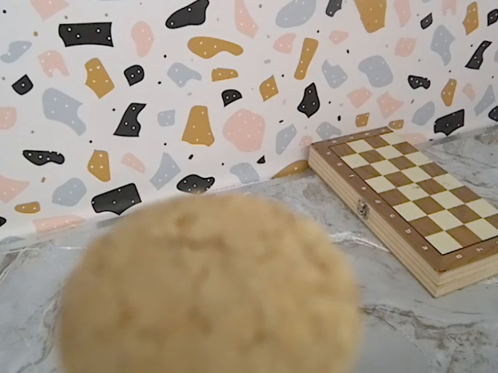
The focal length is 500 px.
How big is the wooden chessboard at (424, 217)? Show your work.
Actual span ≈ 24.0 cm
Opposite edges: (328, 139), (493, 274)
Span in pixels = √((493 − 328)² + (274 − 139)²) = 213 px
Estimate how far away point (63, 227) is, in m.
0.573
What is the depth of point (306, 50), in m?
0.611
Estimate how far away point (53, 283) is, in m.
0.497
